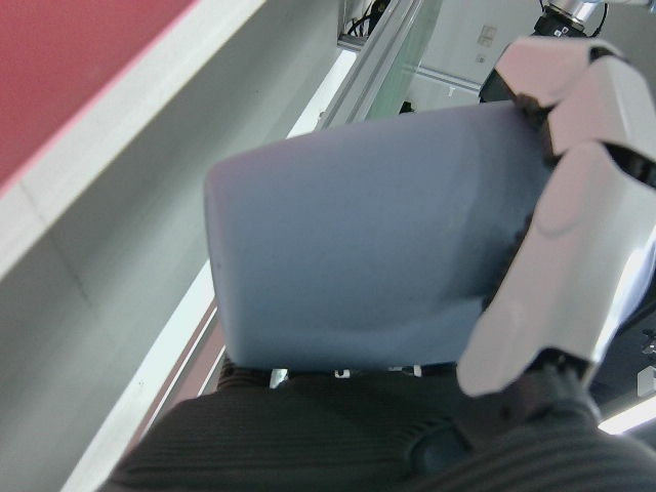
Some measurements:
Prompt: How far apart, point to point, are the surface at (258,278) and the surface at (463,300)?
Response: 45 millimeters

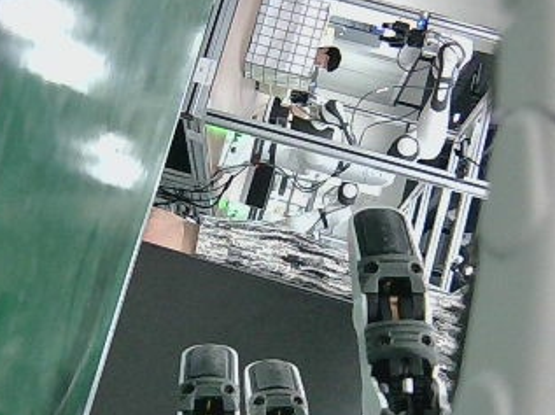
Prompt: How far apart, point to point, are the surface at (501,375) and the surface at (380,352)?
Response: 125 millimeters

